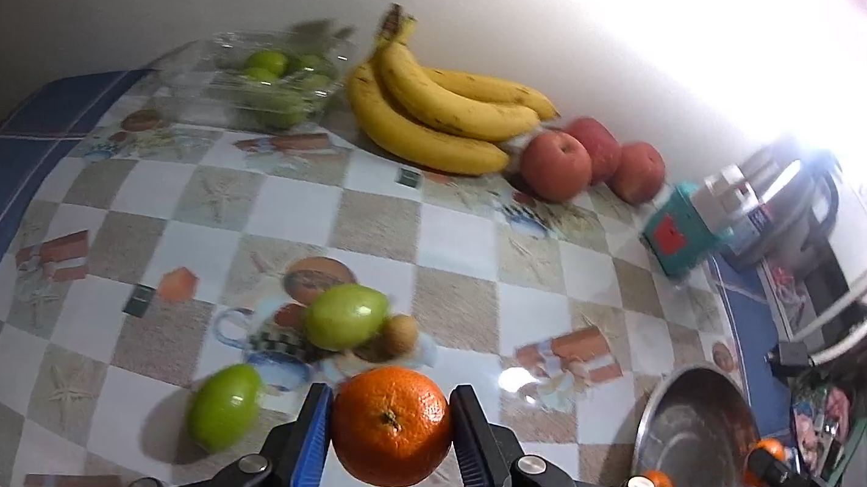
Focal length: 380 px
1. Would the orange near column 388, row 423 need a longer hook than the green oval fruit near column 344, row 316 to pull it in to the camera?
No.
2. If the image were mistakenly rotated 180 degrees, which side of centre would the steel bowl near column 697, row 431 land on, left or right?
Left.
3. Suppose the image is mirrored top-to-bottom; is the green oval fruit near column 344, row 316 then positioned higher in it than the orange near column 388, row 423?
No.
4. Hooking the steel bowl near column 697, row 431 and towing it leftward across the picture would take it which way, away from the centre or toward the centre?
Toward the centre.
